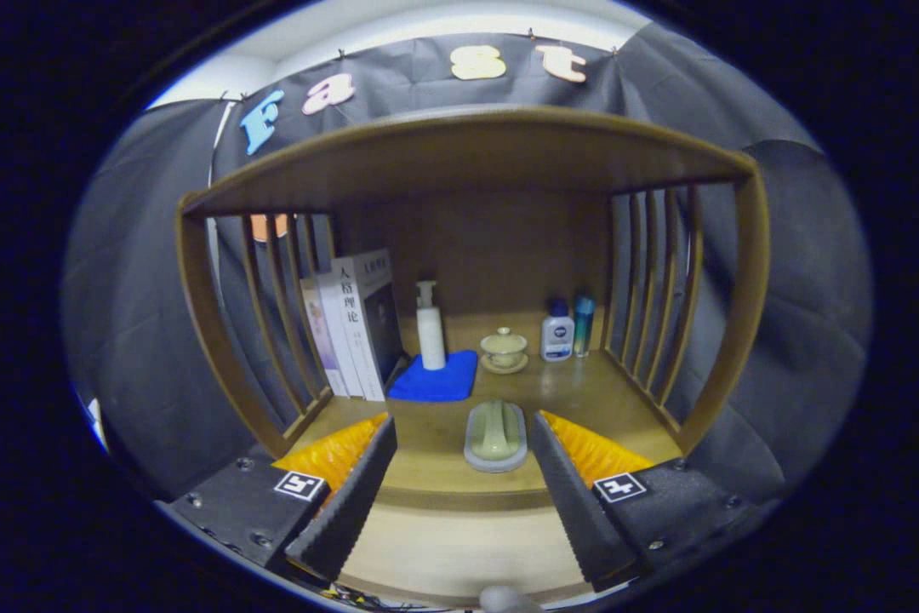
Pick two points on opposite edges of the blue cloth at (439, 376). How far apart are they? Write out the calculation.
True size ≈ 13.0 cm
Opposite edges: (399, 376), (474, 376)
Size in pixels = 474 - 399 = 75 px
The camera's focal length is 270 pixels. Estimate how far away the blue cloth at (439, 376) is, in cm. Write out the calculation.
Distance from the camera = focal length · true size / size in pixels = 270 · 13.0 / 75 = 46.8 cm
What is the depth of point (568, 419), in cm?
34.4
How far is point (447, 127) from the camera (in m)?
0.153
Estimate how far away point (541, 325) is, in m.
0.516
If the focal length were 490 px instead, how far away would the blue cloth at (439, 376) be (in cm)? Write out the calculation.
Distance from the camera = focal length · true size / size in pixels = 490 · 13.0 / 75 = 84.9 cm
